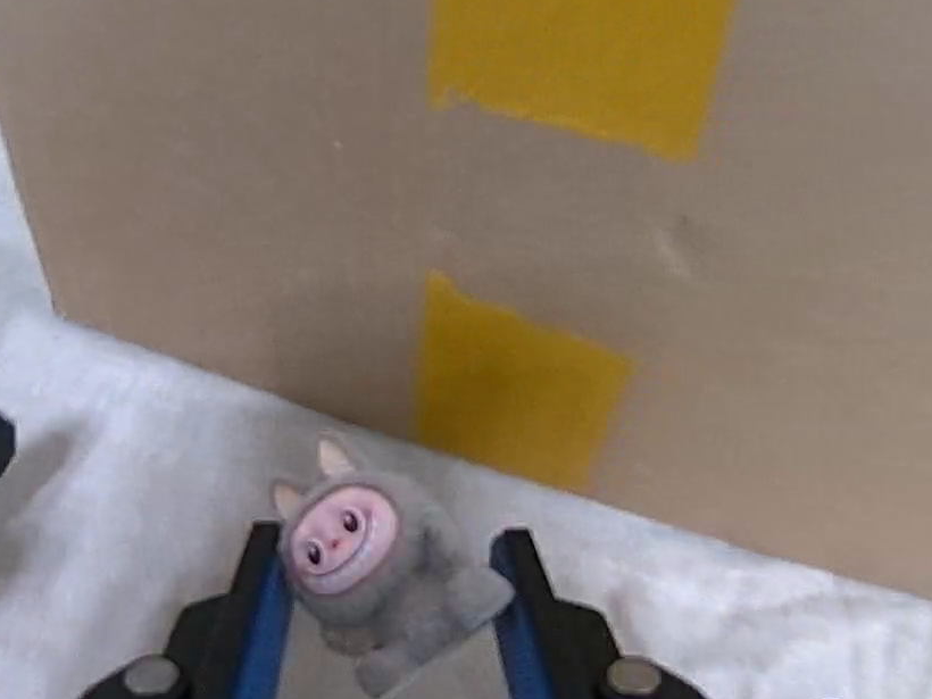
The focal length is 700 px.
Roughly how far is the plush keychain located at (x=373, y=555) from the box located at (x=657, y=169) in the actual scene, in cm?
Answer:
Close to 8.3 cm.
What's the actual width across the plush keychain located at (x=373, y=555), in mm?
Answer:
It's about 34 mm across.
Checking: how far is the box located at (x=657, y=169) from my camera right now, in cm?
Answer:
Roughly 11.6 cm from the viewpoint.
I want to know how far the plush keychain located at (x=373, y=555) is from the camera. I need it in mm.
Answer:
It's 102 mm away.
